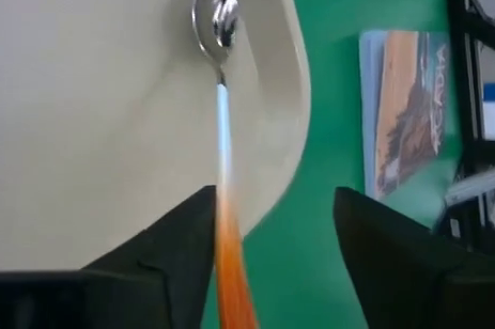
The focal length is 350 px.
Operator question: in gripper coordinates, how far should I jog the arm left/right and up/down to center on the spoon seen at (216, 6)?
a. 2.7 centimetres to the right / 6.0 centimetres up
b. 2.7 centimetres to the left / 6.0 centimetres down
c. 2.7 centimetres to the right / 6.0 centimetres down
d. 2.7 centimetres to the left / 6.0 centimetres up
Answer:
d.
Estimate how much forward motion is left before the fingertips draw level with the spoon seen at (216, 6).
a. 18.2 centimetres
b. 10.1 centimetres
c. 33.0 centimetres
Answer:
b.
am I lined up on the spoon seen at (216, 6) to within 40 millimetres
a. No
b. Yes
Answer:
a.
